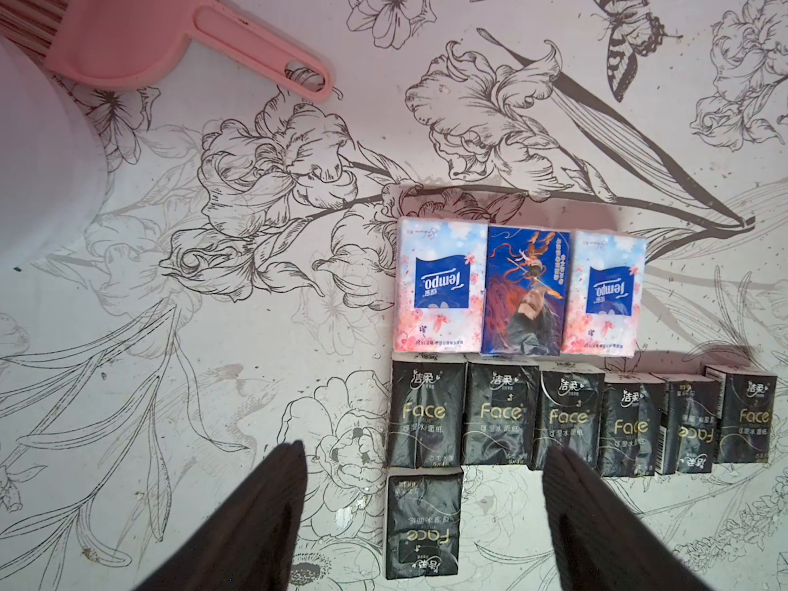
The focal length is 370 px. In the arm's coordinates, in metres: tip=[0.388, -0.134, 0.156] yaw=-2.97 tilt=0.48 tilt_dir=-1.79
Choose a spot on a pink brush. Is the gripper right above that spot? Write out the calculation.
Pink brush: pixel (106, 7)
Where the gripper would land: (386, 336)
Gap right in the image ≈ -0.146 m
Gap up in the image ≈ 0.175 m
Image right, in the arm's axes = (cos(yaw), sin(yaw)) = (cos(-2.97), sin(-2.97)) = (-0.985, -0.171)
Image up, in the arm's axes = (-sin(yaw), cos(yaw)) = (0.171, -0.985)
Move = gap right * image right + gap up * image up = -0.146 * (-0.985, -0.171) + 0.175 * (0.171, -0.985) = (0.174, -0.147) m
New position = tip + move = (0.388, -0.134) + (0.174, -0.147) = (0.562, -0.281) m
Distance to move = sqrt(0.174^2 + (-0.147)^2) = 0.228 m
Lined up (within 0.02 m)? 0.228 >= 0.02, so no
